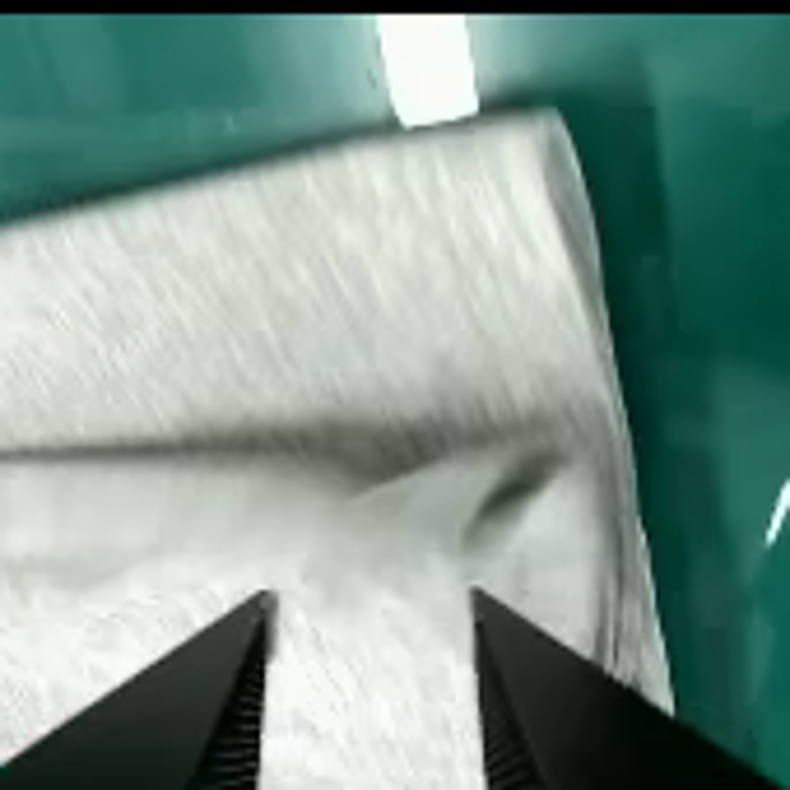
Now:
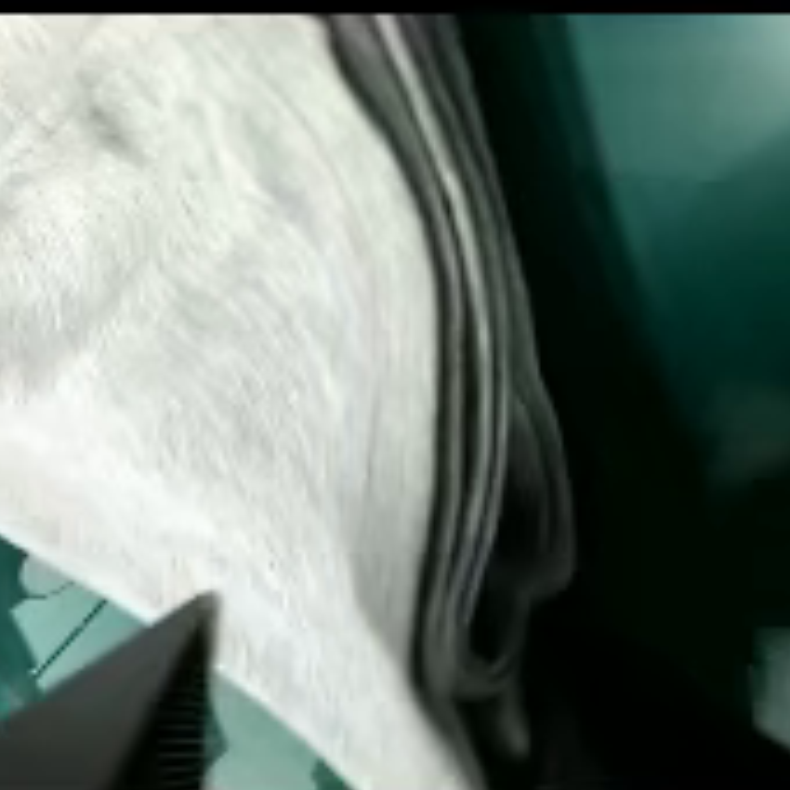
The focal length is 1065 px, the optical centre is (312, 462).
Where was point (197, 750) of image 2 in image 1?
on the gripper
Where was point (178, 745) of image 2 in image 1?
on the gripper
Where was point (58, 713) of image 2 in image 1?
on the gripper
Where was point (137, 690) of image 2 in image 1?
on the gripper
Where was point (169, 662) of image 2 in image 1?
on the gripper
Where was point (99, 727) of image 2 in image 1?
on the gripper
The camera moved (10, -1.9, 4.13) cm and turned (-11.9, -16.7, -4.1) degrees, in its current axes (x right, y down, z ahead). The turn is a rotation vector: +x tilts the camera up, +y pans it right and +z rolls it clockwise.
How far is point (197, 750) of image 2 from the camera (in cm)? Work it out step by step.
Same point in image 1: it moves with the camera, so can't triangulate
Depth by eye: about 15.4 cm
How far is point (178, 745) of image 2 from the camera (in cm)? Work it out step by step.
Same point in image 1: it moves with the camera, so can't triangulate
Depth by eye: about 14.2 cm
